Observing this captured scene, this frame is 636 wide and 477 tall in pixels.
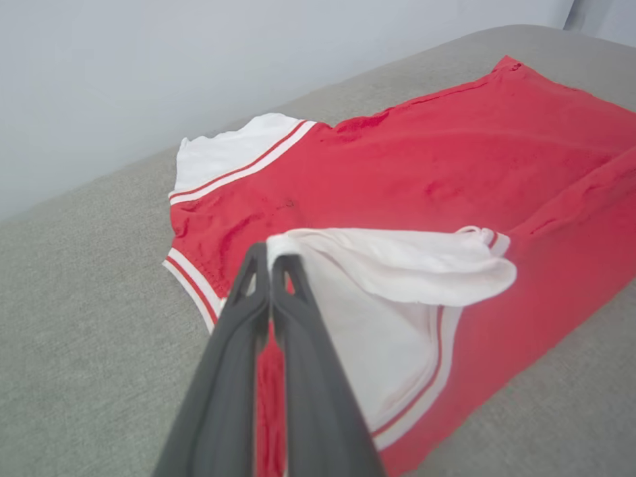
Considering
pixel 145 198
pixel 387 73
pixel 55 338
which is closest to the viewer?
pixel 55 338

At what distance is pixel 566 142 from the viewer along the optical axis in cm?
30.6

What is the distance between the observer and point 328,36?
0.570m

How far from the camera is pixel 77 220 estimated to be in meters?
0.294

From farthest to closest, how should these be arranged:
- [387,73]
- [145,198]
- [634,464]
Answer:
[387,73], [145,198], [634,464]

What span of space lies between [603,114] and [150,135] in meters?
0.583

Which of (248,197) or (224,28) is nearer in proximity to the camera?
(248,197)

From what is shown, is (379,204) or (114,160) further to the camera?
(114,160)

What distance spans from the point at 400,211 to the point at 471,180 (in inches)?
2.75

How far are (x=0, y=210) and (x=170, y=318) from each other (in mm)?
461

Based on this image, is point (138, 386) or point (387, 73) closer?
point (138, 386)

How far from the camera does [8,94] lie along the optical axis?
1.220 ft

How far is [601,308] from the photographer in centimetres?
21.2

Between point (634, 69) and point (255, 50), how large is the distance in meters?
0.520

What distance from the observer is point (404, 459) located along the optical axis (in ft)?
0.544

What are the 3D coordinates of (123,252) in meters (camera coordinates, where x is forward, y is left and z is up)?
(0.256, 0.159, -0.012)

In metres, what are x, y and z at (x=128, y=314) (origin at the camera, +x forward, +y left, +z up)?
(0.216, 0.131, -0.053)

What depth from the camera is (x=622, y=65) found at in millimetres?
429

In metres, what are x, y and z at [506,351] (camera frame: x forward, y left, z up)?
(0.196, -0.107, -0.065)

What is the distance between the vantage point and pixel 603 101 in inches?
13.93

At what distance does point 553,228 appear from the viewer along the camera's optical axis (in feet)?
0.787

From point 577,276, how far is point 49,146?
0.618 m
